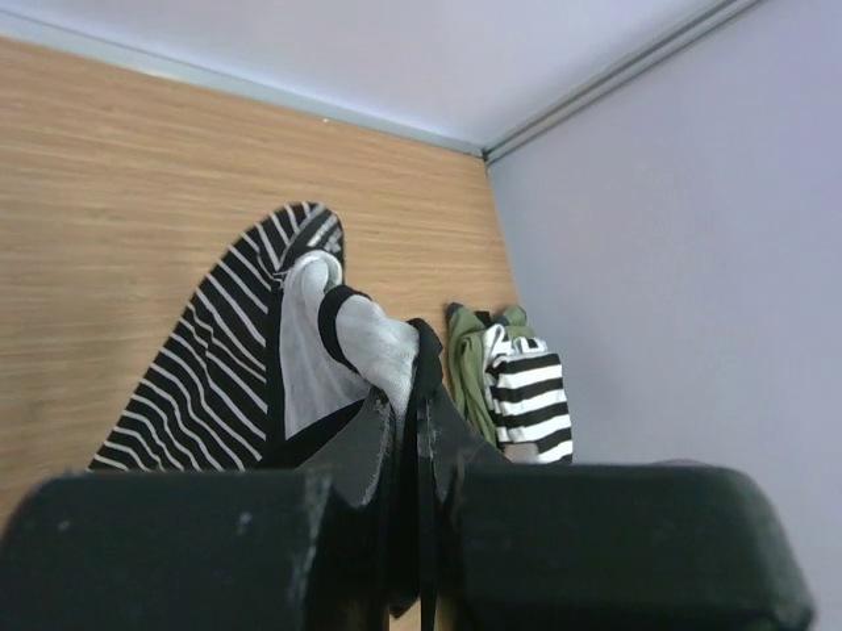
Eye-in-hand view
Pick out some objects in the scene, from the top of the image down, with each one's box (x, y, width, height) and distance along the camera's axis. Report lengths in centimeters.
1. green cloth: [447, 304, 88, 142]; 69.3 cm
2. folded striped cloth: [484, 325, 90, 138]; 71.6 cm

